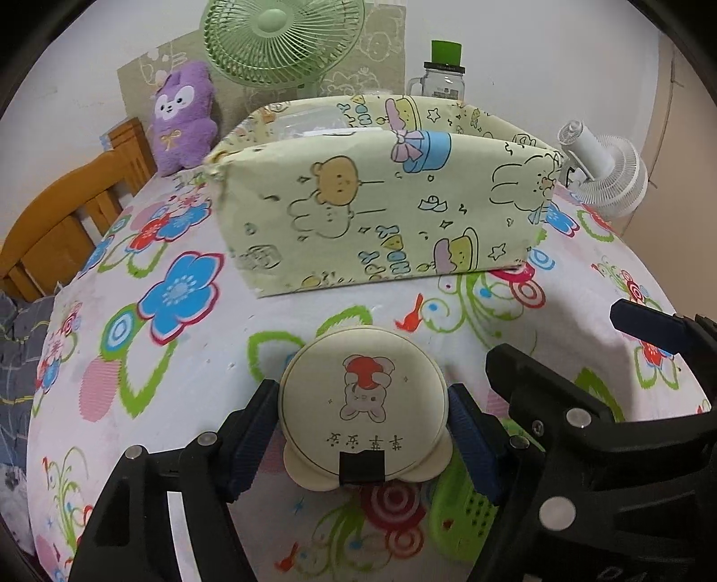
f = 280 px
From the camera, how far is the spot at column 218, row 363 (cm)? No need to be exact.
15 cm.
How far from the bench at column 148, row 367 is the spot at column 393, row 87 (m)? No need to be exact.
0.62 m.
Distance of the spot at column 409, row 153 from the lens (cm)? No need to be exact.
10 cm.
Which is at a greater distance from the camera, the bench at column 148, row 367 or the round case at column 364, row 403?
The bench.
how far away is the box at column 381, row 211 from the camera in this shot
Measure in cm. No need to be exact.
13 cm.
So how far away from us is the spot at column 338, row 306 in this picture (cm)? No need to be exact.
17 cm.
